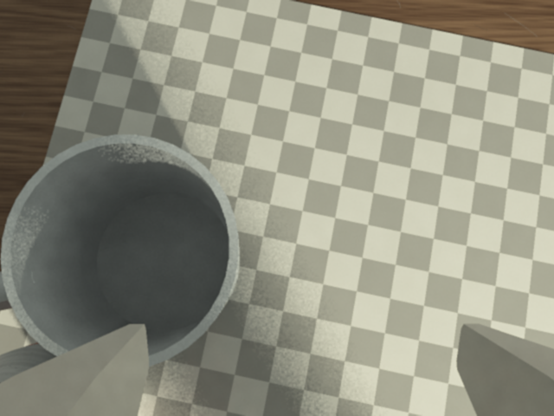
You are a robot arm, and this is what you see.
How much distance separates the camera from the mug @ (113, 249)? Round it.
Approx. 22 cm.

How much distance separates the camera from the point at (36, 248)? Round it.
Approx. 15 cm.

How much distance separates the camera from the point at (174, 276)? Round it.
Approx. 22 cm.

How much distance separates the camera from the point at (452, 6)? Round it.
Approx. 26 cm.

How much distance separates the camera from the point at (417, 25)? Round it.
Approx. 26 cm.

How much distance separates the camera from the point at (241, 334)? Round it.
Approx. 22 cm.

